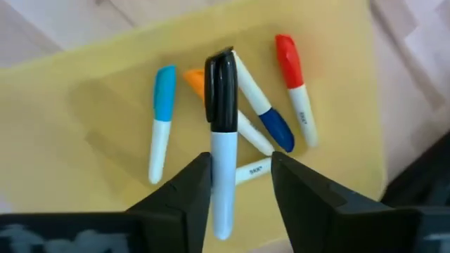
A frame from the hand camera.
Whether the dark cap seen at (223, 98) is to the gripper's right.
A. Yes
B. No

B

